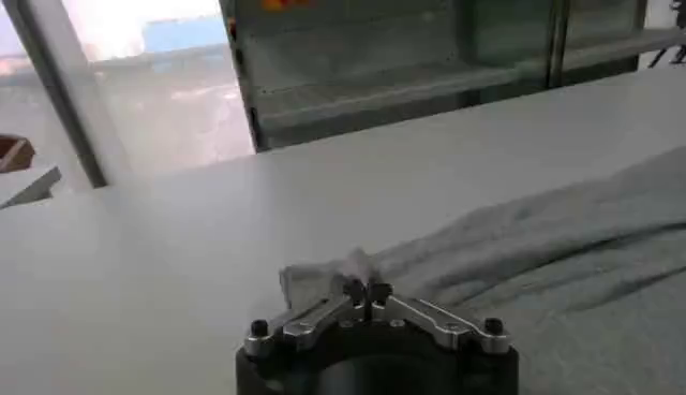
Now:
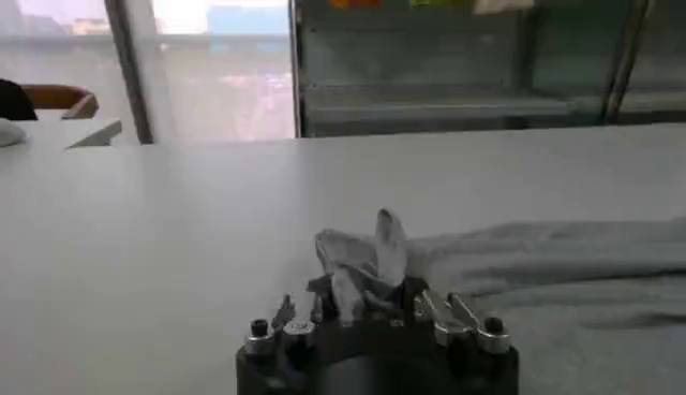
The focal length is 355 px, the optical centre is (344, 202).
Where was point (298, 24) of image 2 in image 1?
[233, 31]
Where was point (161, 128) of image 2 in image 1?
[111, 164]
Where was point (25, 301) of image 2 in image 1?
out of view
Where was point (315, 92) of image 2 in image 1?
[265, 99]
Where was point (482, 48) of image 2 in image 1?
[424, 28]
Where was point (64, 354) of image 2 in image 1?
out of view
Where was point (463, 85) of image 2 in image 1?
[412, 67]
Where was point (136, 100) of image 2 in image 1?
[79, 136]
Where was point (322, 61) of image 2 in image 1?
[267, 65]
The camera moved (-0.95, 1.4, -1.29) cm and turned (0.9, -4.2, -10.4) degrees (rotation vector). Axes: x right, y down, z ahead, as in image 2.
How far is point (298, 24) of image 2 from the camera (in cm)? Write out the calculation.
Same point in image 1: (233, 31)
Lens distortion: small
Corrected for the turn = (233, 31) rotated by (-0.9, 4.2, 10.4) degrees = (293, 26)
Disparity in x = 293 - 298 = -5 px, too small to triangulate
Depth by eye ≈ 87.9 cm
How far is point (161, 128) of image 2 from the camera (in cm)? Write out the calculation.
Same point in image 1: (111, 164)
Lens distortion: small
Corrected for the turn = (111, 164) rotated by (-0.9, 4.2, 10.4) degrees = (156, 134)
Disparity in y = 134 - 128 = 6 px, too small to triangulate
Depth by eye ≈ 163.0 cm
